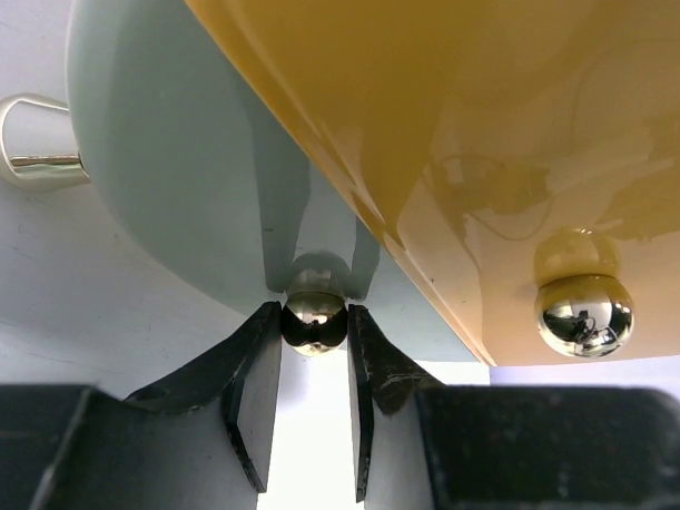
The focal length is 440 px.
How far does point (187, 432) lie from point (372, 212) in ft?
0.187

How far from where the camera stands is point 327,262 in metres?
0.126

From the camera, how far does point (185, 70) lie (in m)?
0.075

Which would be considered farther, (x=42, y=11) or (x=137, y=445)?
(x=42, y=11)

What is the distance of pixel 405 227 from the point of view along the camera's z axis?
9.8cm

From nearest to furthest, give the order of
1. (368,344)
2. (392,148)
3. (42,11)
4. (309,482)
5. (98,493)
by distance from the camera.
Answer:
(98,493) < (392,148) < (368,344) < (42,11) < (309,482)

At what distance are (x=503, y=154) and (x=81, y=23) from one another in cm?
7.4

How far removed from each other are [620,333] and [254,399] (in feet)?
0.298

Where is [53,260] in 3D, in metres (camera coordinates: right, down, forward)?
(-0.086, 0.001, 0.128)

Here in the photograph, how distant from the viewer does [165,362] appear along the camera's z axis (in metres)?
0.160

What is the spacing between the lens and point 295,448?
227mm

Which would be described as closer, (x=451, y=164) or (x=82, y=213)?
(x=451, y=164)

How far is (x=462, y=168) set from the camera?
8.2 cm

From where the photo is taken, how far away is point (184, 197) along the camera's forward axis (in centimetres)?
10.4

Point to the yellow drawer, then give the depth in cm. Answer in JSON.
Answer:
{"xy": [450, 126], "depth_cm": 7.3}

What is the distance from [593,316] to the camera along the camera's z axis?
10.8 cm

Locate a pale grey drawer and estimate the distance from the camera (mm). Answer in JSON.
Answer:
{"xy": [173, 182], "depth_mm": 100}

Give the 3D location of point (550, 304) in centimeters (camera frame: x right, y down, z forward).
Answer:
(5.4, 1.3, 11.3)

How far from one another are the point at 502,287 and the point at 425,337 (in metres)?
0.060
